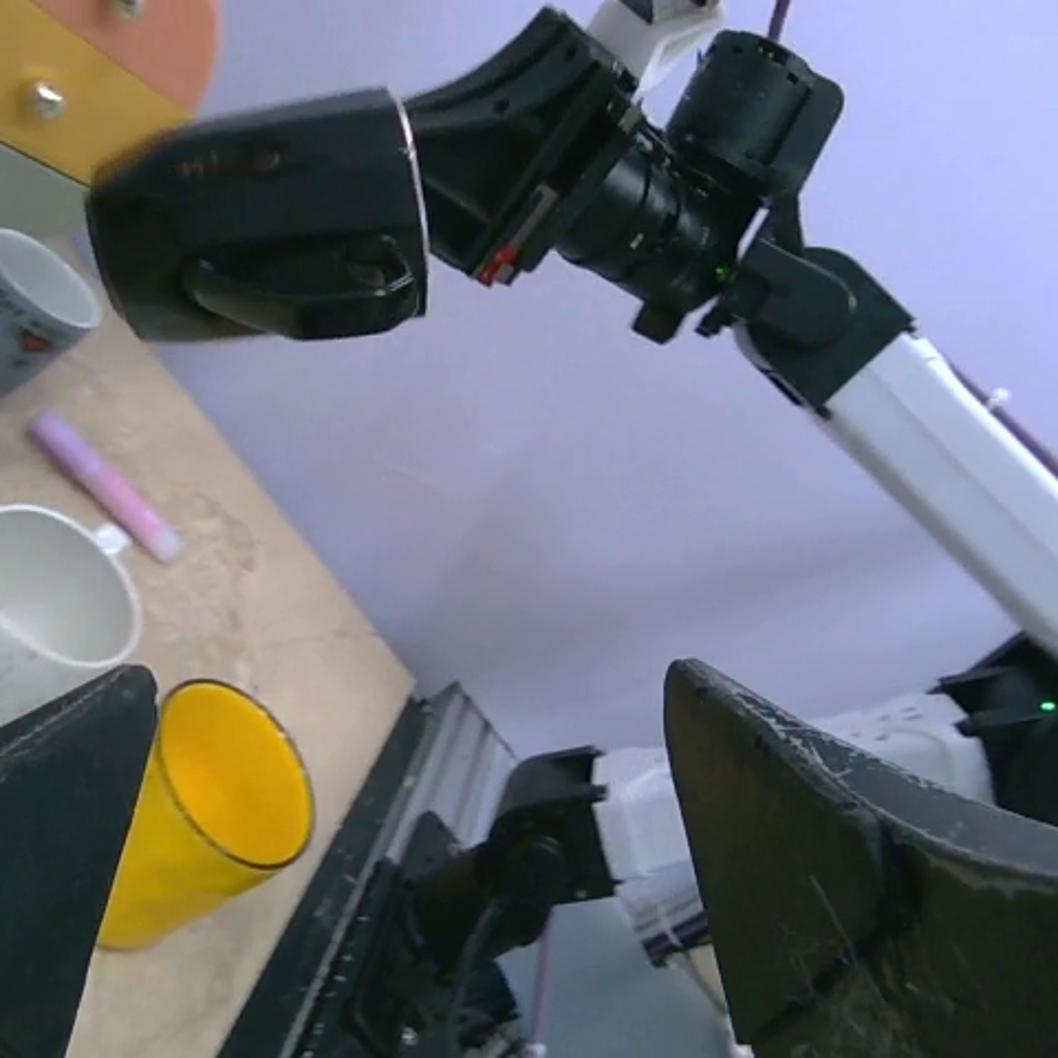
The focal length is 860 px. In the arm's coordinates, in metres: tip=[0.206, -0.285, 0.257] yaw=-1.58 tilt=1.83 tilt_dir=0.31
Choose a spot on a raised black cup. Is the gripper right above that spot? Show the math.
Raised black cup: pixel (267, 210)
Going straight down, the gripper lands: left of the picture
Error right in the picture ≈ -0.084 m (measured parallel to the ground, though from here the point appears right of the landing spot)
Error up in the picture ≈ 0.180 m
Picture right, in the arm's axes = (cos(yaw), sin(yaw)) = (cos(-1.58), sin(-1.58)) = (-0.009, -1.000)
Picture up, in the arm's axes = (-sin(yaw), cos(yaw)) = (1.000, -0.009)
Move = error right * picture right + error up * picture up = -0.084 * (-0.009, -1.000) + 0.180 * (1.000, -0.009) = (0.181, 0.082) m
New position = tip + move = (0.206, -0.285) + (0.181, 0.082) = (0.387, -0.203) m
Distance to move = sqrt(0.181^2 + 0.082^2) = 0.199 m
Lined up (within 0.02 m)? 0.199 >= 0.02, so no
